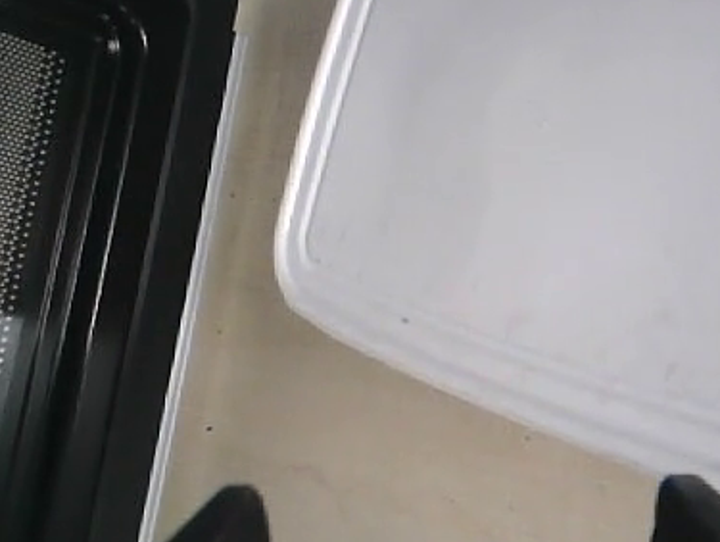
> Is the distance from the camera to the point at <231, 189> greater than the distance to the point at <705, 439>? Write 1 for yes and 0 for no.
1
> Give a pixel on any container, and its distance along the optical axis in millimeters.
<630, 164>, 209 millimeters
